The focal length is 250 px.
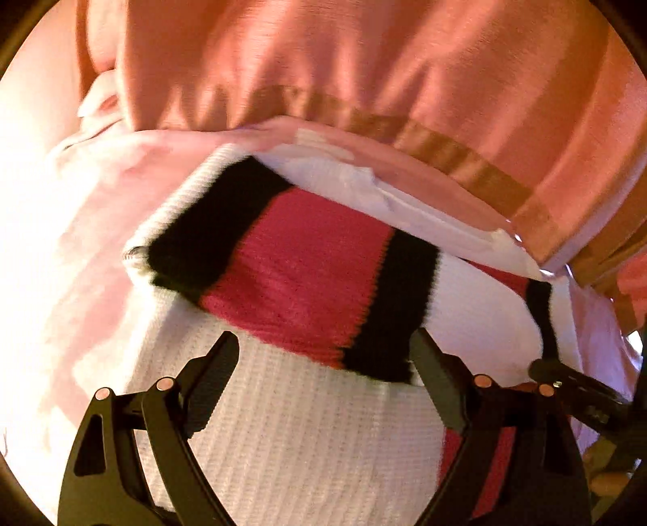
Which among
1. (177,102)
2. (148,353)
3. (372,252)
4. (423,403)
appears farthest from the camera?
(177,102)

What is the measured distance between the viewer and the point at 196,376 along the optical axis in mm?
72

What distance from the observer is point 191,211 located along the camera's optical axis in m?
0.162

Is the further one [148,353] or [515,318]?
[515,318]

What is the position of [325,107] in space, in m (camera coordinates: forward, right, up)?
(0.277, 0.003, 0.205)

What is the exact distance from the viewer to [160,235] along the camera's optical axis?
141 millimetres

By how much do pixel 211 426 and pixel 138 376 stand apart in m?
0.058

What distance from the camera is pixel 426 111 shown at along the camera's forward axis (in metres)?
0.251

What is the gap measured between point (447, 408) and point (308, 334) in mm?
97

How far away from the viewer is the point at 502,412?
51mm

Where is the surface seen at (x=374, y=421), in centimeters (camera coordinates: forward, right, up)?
(14.0, 3.4, -10.3)

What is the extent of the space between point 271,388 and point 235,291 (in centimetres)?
6.5

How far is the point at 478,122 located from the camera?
231mm

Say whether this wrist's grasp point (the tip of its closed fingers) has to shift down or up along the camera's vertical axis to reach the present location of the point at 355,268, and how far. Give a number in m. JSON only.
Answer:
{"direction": "up", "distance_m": 0.033}

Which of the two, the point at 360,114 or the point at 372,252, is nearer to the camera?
the point at 372,252

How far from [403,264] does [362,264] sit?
37 mm

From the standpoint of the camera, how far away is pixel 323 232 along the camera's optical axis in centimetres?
19.3

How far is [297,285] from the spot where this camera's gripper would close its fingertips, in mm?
43

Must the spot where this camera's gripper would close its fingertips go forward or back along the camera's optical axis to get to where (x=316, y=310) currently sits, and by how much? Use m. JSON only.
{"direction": "forward", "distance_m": 0.028}

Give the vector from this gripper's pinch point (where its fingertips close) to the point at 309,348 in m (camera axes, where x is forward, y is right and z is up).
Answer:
(0.016, -0.009, -0.015)

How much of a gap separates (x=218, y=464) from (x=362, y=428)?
0.311 feet

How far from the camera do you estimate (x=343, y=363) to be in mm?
147

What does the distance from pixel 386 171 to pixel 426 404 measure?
0.276m

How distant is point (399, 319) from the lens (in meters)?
0.167

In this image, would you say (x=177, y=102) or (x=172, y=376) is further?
(x=177, y=102)

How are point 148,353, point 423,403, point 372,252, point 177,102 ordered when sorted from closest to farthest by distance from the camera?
1. point 148,353
2. point 423,403
3. point 372,252
4. point 177,102

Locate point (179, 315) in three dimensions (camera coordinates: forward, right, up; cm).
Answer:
(14.4, -9.6, -3.3)
